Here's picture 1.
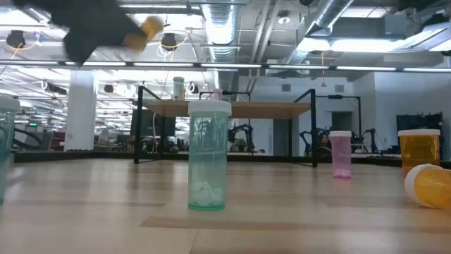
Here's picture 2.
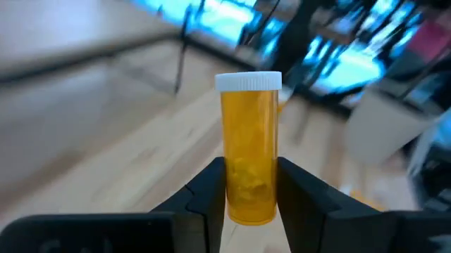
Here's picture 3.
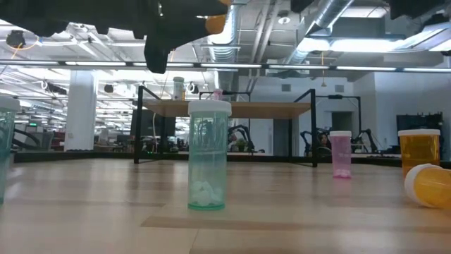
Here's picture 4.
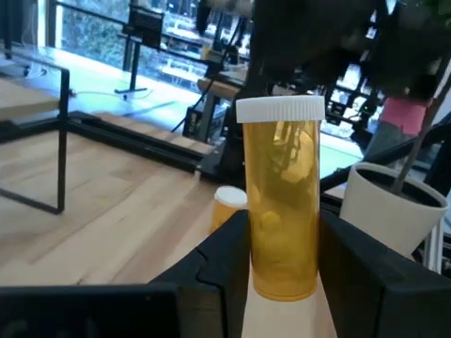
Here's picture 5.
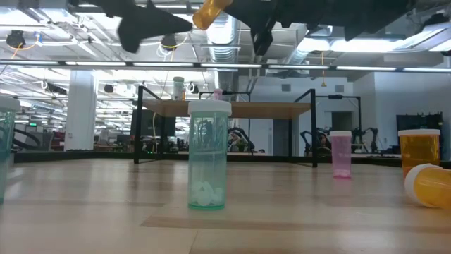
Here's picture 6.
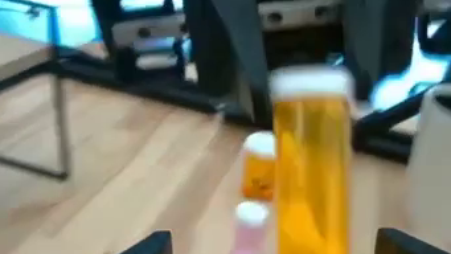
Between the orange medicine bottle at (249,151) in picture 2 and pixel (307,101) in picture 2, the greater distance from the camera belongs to pixel (307,101) in picture 2.
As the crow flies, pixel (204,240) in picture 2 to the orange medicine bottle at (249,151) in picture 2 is 43 mm.
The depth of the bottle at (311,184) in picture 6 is 124 mm.
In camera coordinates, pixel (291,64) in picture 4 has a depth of 194 mm.
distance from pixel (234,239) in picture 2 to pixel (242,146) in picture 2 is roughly 230 mm
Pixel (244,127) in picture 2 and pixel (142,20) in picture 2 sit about 358 mm from each other.
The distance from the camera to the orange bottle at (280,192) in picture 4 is 92 mm.
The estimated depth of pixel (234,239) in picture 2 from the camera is 282 mm.
